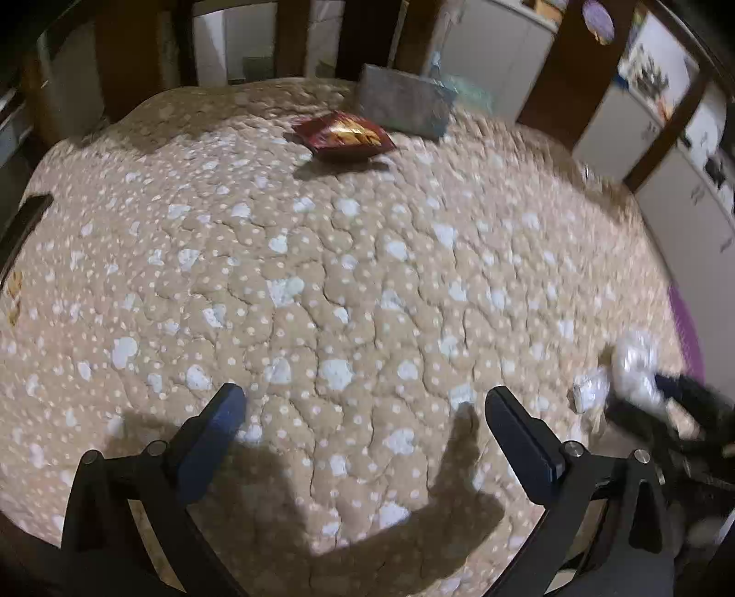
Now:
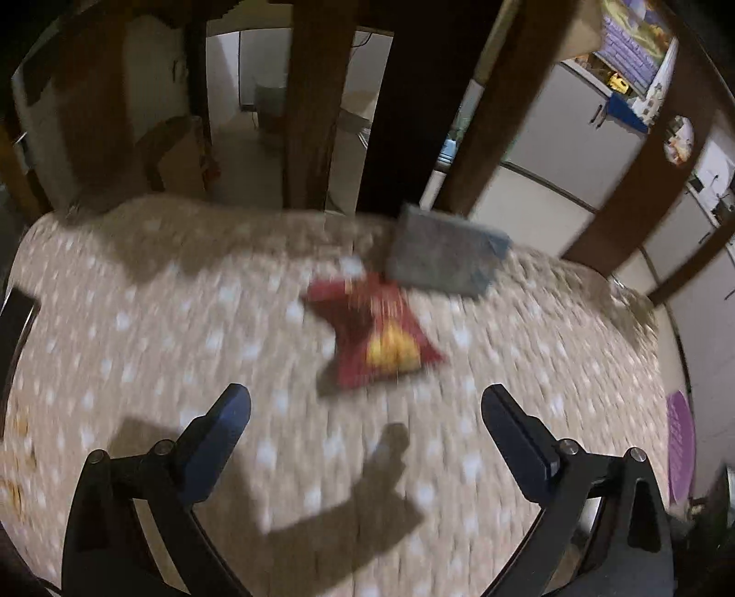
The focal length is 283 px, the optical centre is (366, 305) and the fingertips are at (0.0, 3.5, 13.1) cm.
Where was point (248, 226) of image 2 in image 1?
[245, 94]
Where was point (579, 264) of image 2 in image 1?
[535, 129]
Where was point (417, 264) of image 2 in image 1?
[378, 108]
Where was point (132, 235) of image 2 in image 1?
[147, 125]
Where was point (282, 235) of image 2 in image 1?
[270, 98]
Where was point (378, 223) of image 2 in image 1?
[345, 84]
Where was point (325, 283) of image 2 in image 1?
[305, 122]
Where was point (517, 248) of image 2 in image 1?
[469, 111]
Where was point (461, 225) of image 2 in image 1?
[412, 77]
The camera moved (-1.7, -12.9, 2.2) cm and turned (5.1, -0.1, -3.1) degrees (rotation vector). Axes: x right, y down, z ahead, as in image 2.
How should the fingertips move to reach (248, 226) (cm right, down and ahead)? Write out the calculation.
In image 1: (245, 94)
Lens distortion: too large to triangulate
Estimated depth ~ 19.1 cm
Right of the camera ~ -8.7 cm
Down from the camera ~ -5.9 cm
From the fingertips = (right, down, depth) - fingertips = (-8.7, -5.9, 19.1) - (0.0, 3.5, 13.1) = (-8.7, -9.4, 6.0) cm
Between the fingers? no
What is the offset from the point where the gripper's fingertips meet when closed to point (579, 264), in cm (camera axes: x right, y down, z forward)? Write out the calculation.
In image 1: (535, 129)
Lens distortion: too large to triangulate
Estimated depth ~ 23.6 cm
Right of the camera ~ 22.7 cm
Down from the camera ~ -4.4 cm
From the fingertips = (right, down, depth) - fingertips = (22.7, -4.4, 23.6) - (0.0, 3.5, 13.1) = (22.7, -7.9, 10.5) cm
Between the fingers? no
